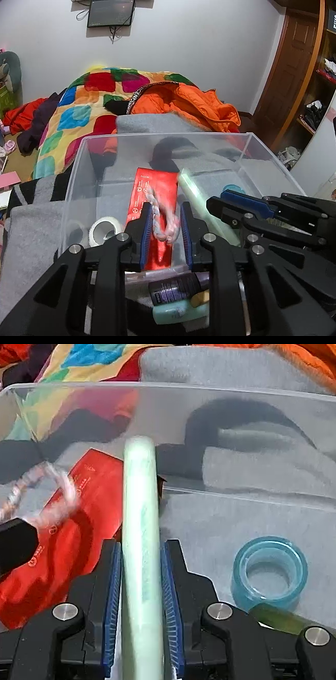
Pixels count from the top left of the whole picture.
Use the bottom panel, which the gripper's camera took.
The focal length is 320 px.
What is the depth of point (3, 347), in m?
1.059
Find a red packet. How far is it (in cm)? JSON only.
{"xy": [60, 543], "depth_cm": 18.0}
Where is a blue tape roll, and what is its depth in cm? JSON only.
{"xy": [269, 566], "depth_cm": 14.5}
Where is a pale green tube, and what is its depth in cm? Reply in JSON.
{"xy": [140, 558], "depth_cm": 11.0}
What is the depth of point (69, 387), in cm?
20.0
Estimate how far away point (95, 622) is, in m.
0.076
